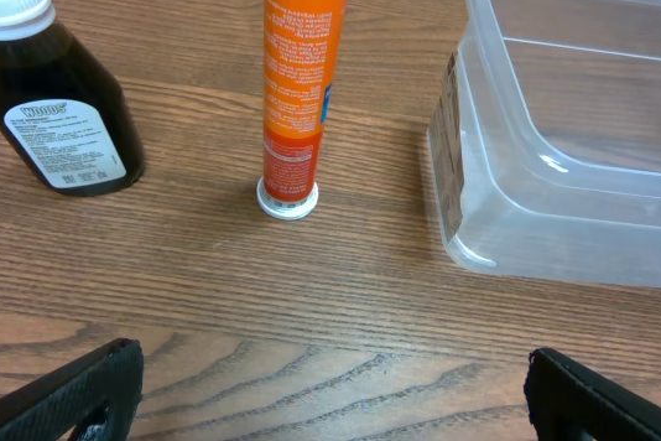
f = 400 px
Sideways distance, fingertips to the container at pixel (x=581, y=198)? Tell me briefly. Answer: 9.7 centimeters right, more or less.
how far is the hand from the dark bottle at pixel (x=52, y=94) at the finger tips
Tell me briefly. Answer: Something like 15.0 centimeters.
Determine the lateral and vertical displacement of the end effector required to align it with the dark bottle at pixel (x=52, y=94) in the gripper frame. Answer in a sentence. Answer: It's 11.0 centimeters left and 4.8 centimeters up.
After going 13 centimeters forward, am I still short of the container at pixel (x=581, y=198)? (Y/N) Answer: N
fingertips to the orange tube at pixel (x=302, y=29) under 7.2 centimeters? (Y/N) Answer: N
